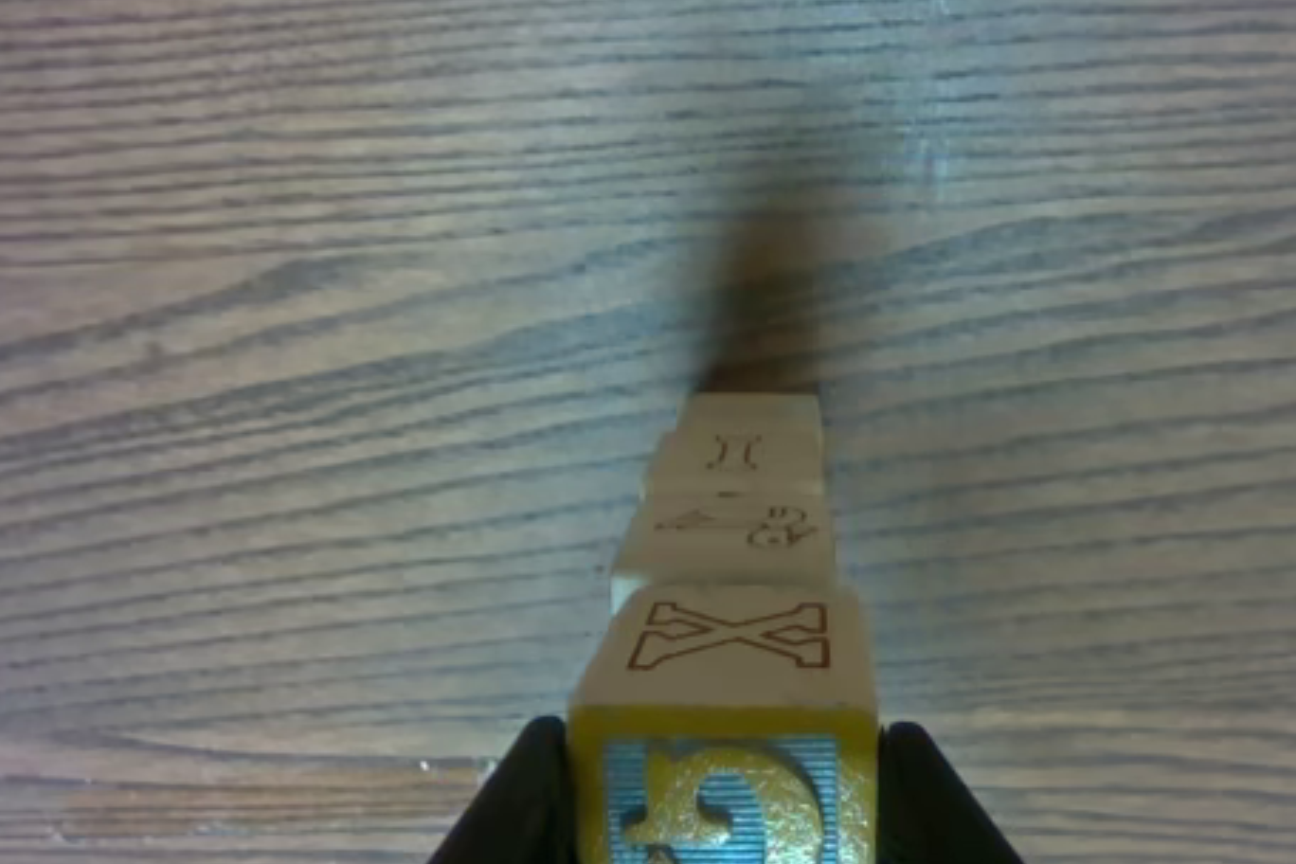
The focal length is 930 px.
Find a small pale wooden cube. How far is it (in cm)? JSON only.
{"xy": [720, 538], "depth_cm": 13.3}
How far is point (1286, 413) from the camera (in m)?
0.21
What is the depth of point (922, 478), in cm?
21.3
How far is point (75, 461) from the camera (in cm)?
21.9
